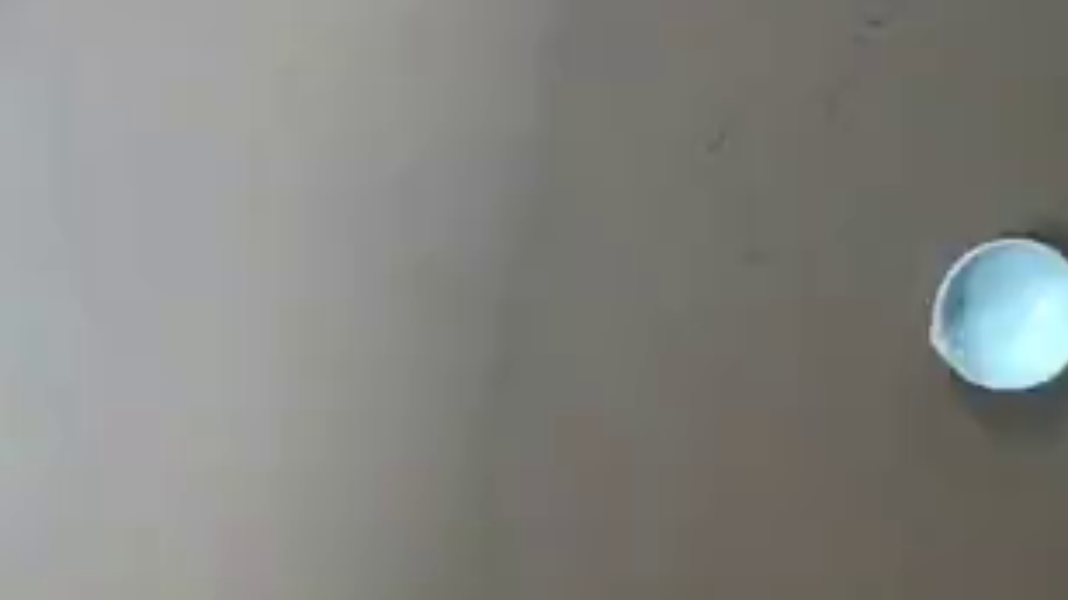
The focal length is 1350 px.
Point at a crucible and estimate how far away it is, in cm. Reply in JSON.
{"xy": [1017, 317], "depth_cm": 59.4}
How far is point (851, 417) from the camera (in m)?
0.611
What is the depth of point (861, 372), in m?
0.609
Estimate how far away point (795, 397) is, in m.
0.611
